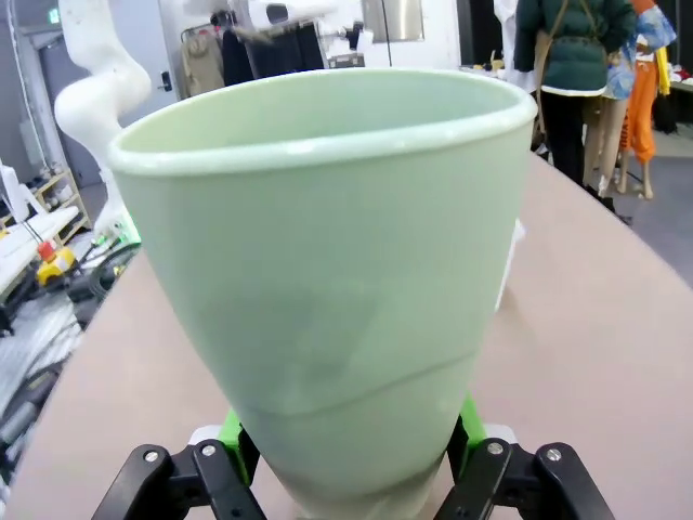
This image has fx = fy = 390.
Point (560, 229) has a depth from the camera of 15 inches.
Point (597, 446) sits 7 inches from the camera.
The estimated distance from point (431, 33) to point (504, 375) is 160 inches.
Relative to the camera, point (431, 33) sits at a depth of 133 inches.
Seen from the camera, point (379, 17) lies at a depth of 130 inches.
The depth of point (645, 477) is 6 inches.
